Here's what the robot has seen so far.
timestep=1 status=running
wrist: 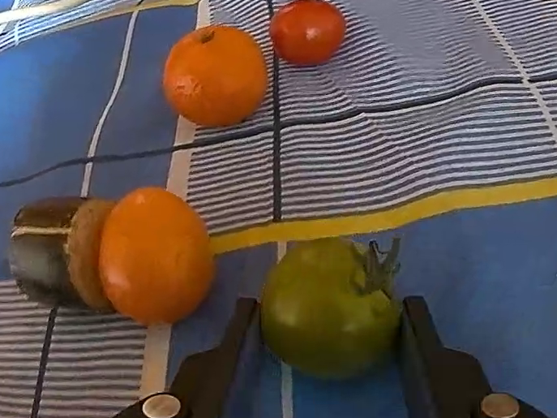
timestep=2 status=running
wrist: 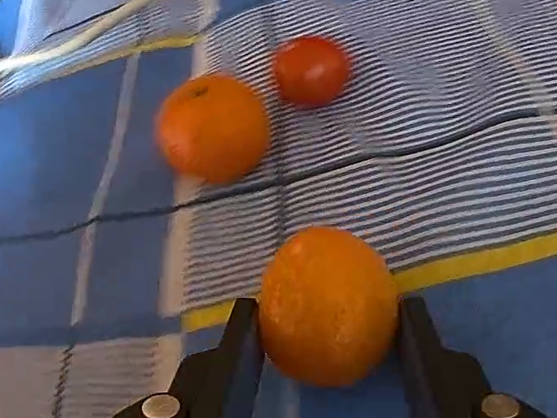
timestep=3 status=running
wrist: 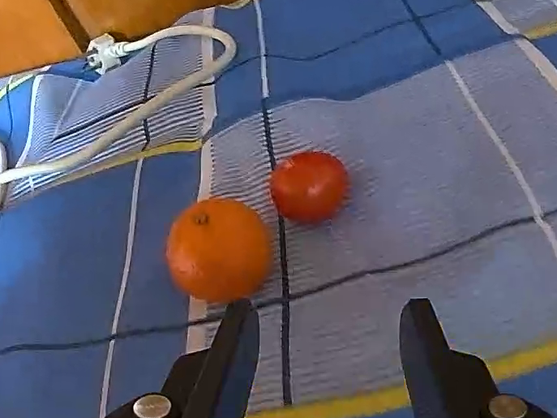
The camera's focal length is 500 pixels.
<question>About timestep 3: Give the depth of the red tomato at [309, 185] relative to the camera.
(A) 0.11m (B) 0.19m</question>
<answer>(B)</answer>
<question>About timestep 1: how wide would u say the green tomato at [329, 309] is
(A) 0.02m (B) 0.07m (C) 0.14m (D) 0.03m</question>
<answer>(D)</answer>
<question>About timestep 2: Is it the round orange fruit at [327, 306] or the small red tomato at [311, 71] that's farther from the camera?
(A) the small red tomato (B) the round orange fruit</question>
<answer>(A)</answer>
